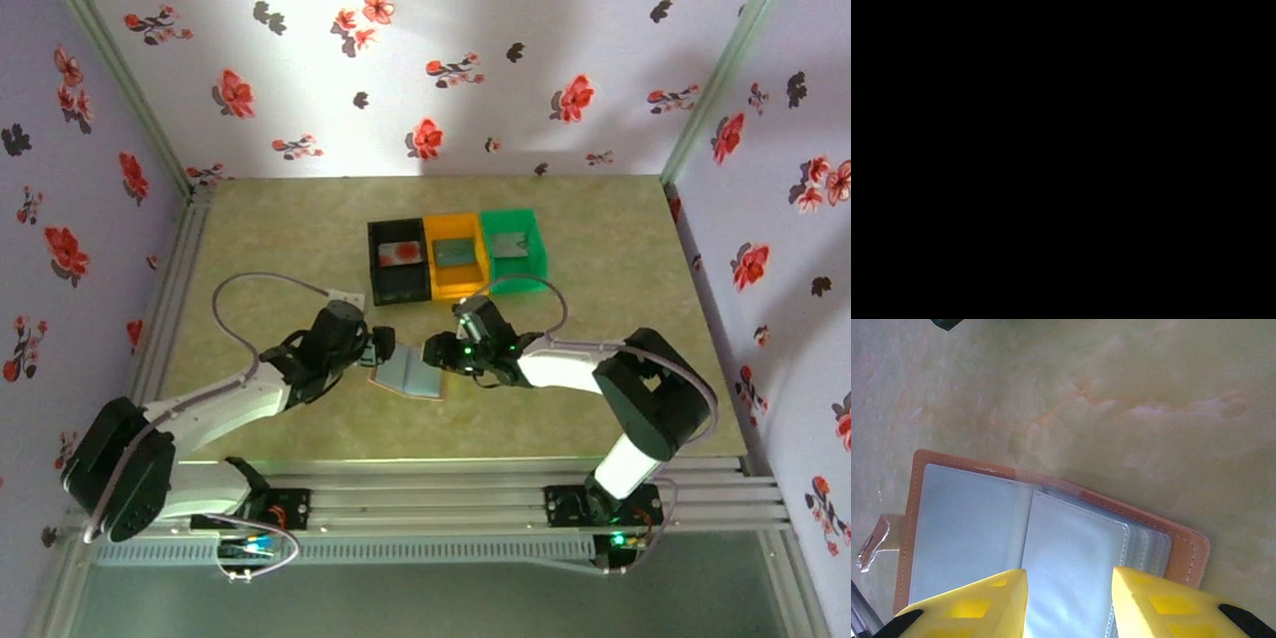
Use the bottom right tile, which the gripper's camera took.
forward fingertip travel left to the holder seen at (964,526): 5.1 centimeters.
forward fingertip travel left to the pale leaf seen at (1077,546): 1.8 centimeters.
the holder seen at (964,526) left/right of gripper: Left.
